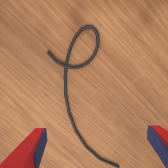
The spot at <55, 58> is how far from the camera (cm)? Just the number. 20.7
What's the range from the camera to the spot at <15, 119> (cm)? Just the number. 22.7
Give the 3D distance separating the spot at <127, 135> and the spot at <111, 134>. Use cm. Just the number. 2.4
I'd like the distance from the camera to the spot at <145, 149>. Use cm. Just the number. 25.3
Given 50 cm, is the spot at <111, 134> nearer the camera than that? yep
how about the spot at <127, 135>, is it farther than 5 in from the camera yep
